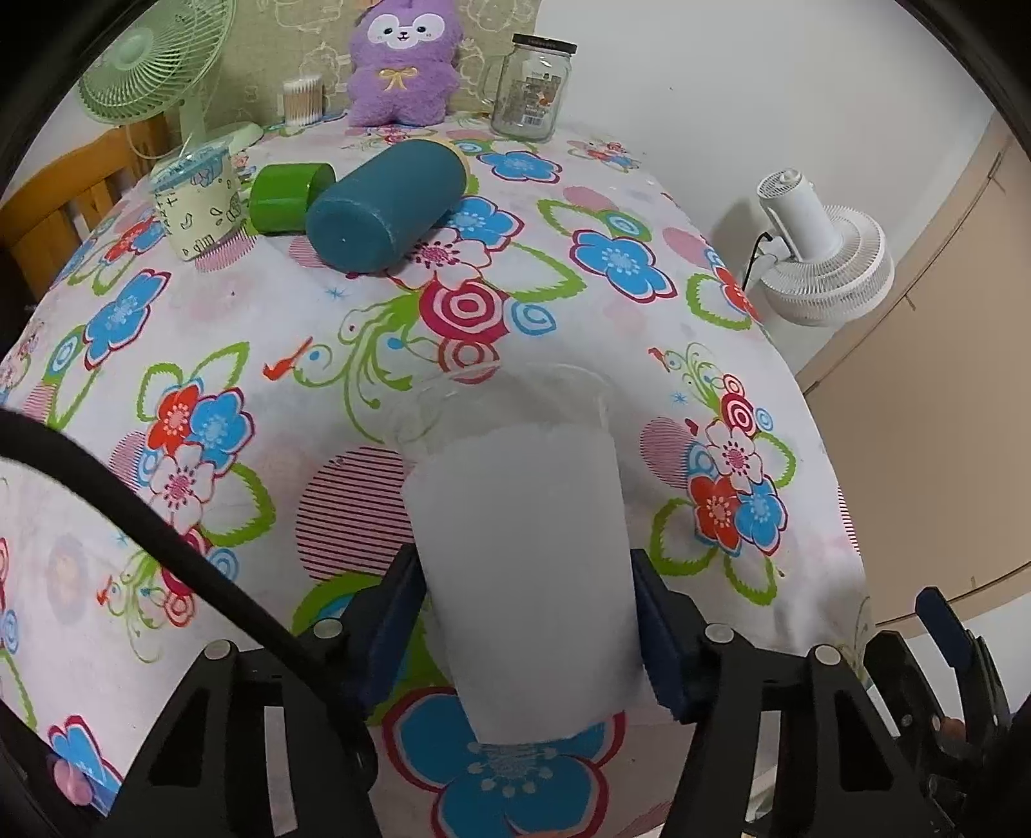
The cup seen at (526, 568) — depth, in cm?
roughly 8.9 cm
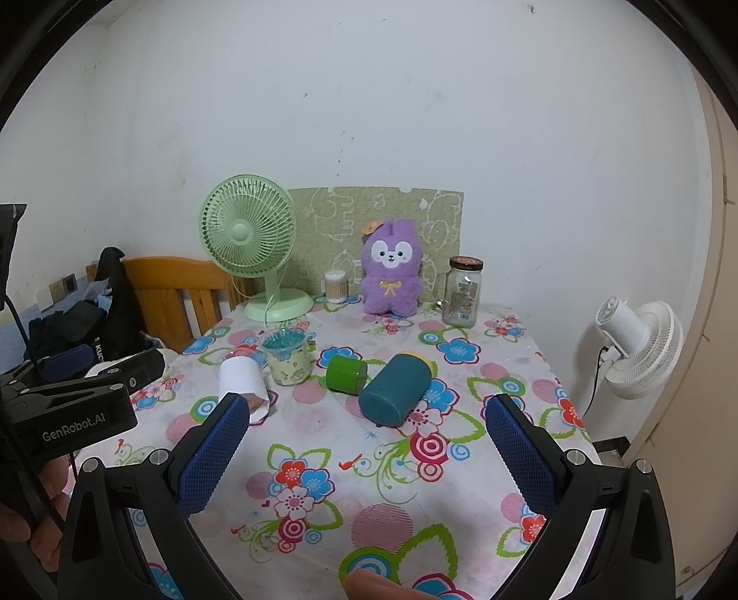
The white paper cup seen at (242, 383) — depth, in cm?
roughly 33.0 cm
